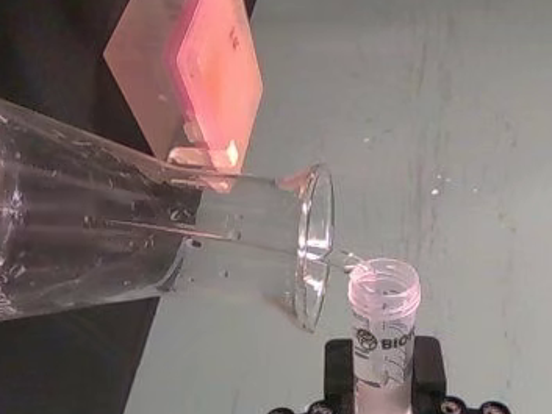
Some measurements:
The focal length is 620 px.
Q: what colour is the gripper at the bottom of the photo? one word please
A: black
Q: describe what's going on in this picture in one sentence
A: a clear glass flask is tipped sideways over an open plastic tube held by a gripper, with a glowing pinkish-orange object in the background.
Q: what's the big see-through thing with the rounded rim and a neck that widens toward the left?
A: it's a glass flask.
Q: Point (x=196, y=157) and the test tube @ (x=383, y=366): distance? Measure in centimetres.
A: 27.1 centimetres
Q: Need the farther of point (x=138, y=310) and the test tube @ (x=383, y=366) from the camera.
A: Point (x=138, y=310)
